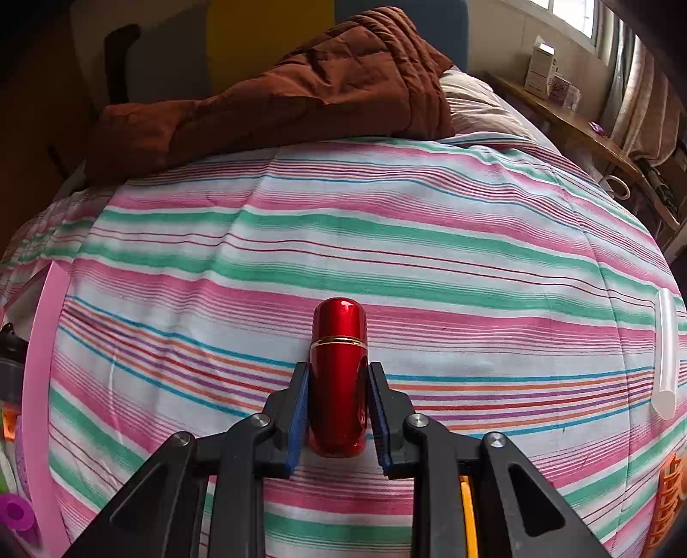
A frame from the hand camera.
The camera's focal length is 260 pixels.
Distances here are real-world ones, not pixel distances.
The vector from the spot at pixel (320,159) to the spot at pixel (260,290) has a length of 0.143 m.
The distance between the lens and the spot at pixel (357,170) is 0.206 m.
The real-world distance between the spot at pixel (195,375) and the spot at pixel (357,170) is approximately 0.197 m.
